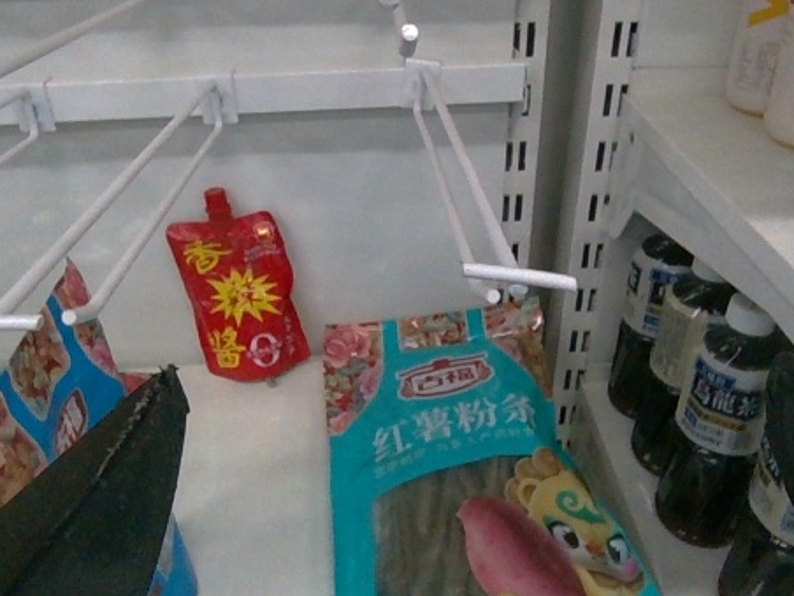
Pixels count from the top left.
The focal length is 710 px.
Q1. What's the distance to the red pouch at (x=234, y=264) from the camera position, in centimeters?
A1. That's 59.7 cm.

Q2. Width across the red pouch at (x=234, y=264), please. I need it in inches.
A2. Around 3.6 in, I'd say.

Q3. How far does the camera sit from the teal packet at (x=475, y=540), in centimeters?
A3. Looks like 43.3 cm.

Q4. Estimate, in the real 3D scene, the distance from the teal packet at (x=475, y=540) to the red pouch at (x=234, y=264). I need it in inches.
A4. I'd say 11.8 in.

